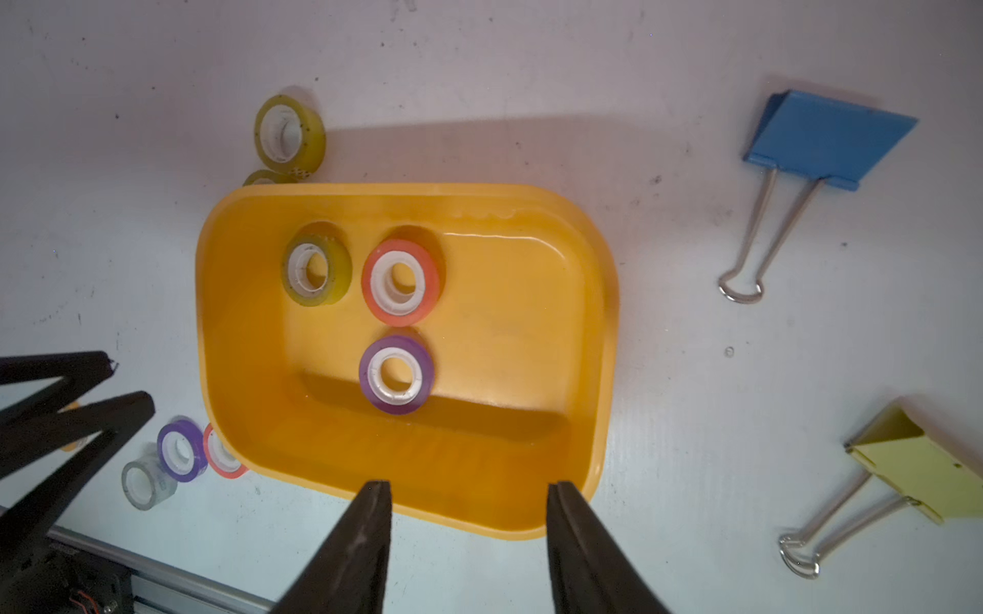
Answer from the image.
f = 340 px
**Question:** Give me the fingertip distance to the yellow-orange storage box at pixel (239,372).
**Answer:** 223 millimeters

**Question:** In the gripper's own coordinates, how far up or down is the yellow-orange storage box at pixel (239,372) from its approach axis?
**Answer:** down 59 millimeters

